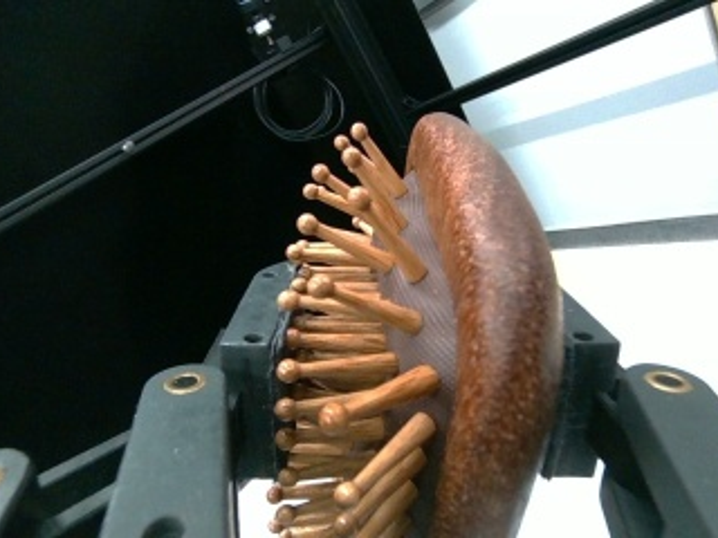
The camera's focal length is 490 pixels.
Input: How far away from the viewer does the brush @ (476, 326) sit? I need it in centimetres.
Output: 6.4 cm
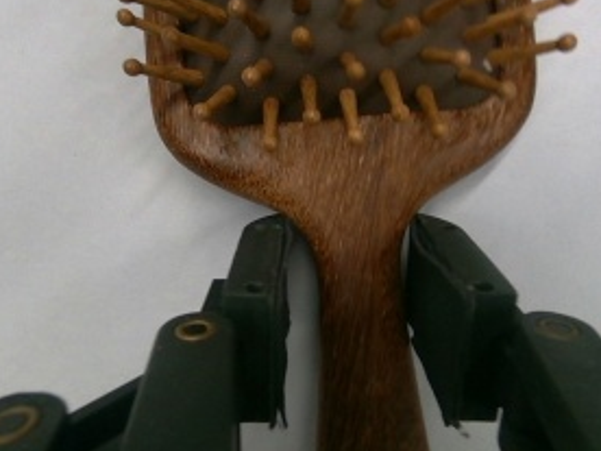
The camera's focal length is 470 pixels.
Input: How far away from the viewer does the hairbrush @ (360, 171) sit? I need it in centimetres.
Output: 9.1 cm
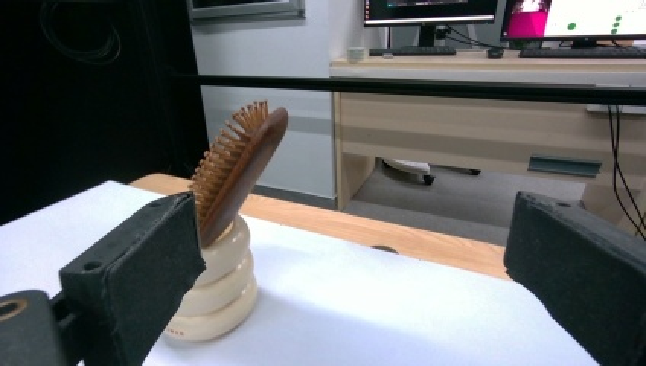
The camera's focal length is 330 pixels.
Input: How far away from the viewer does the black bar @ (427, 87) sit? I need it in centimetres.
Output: 99.9 cm
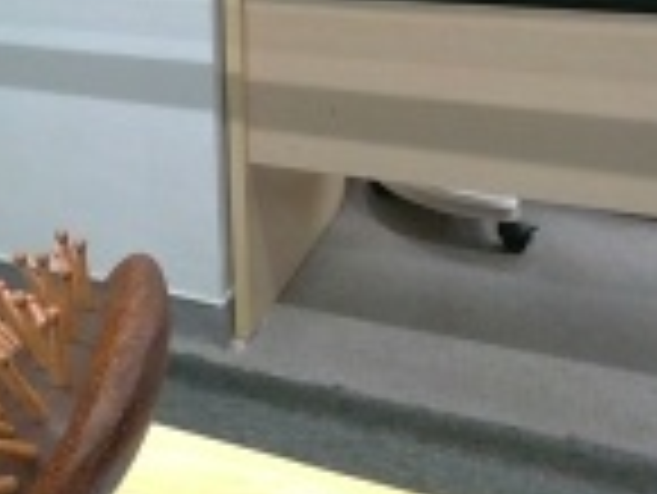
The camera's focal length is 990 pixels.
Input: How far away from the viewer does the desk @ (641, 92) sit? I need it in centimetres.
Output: 131.0 cm
